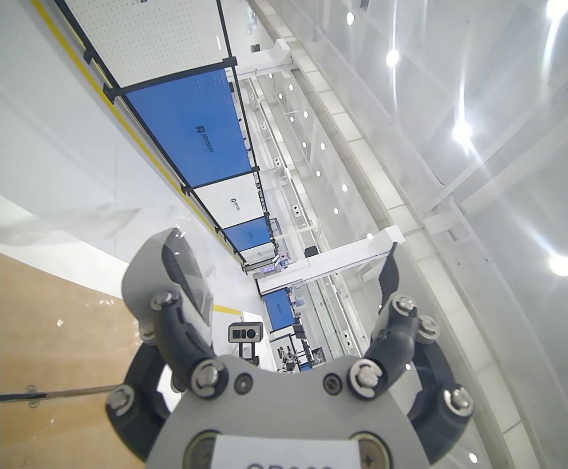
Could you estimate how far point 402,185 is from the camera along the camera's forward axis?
5.60m

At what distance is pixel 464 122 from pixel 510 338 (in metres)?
4.34

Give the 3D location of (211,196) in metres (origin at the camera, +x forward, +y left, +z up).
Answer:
(3.227, 1.180, 0.579)

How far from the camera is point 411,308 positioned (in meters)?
0.08

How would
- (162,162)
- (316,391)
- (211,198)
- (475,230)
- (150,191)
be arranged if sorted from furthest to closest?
(475,230)
(211,198)
(162,162)
(150,191)
(316,391)

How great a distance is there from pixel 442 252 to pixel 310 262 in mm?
3149

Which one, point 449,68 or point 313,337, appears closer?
point 449,68

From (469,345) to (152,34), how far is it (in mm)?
6860

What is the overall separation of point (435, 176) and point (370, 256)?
2412 mm

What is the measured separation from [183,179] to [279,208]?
4.63 m

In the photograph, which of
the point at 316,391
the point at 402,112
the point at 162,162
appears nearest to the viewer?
the point at 316,391

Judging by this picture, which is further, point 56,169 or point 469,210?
point 469,210

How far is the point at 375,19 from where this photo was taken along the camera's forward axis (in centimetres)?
434.2

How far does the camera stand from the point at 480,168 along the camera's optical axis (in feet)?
12.29

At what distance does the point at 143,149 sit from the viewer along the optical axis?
6.970 feet

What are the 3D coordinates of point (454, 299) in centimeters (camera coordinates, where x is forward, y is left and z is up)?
(463.8, -373.2, -145.9)

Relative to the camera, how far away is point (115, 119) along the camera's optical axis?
176.5cm

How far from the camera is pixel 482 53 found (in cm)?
302.2

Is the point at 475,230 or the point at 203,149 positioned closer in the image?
the point at 203,149

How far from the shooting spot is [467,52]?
3.20m

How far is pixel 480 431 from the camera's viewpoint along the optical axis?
167.06 inches

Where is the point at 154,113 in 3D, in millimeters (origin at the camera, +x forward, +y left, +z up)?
(2019, 1326, 1192)

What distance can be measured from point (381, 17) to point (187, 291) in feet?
21.55
